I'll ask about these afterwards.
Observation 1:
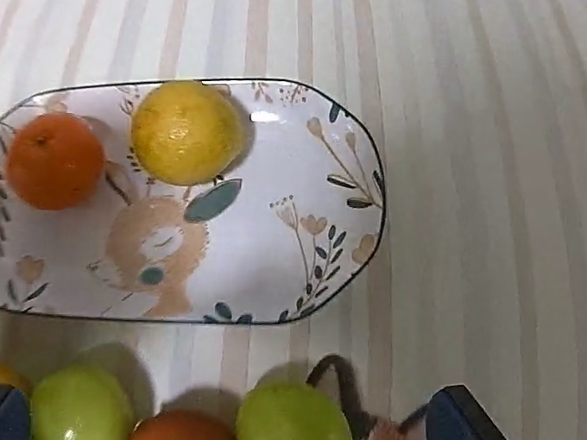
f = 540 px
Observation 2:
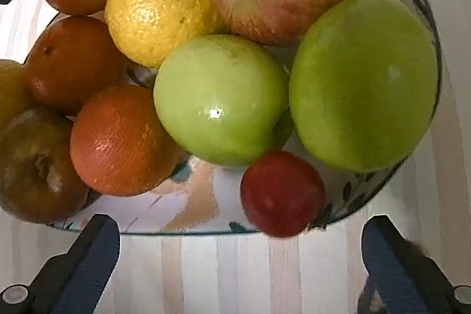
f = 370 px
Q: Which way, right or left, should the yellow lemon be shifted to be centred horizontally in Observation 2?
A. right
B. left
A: A
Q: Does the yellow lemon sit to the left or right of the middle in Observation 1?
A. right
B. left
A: B
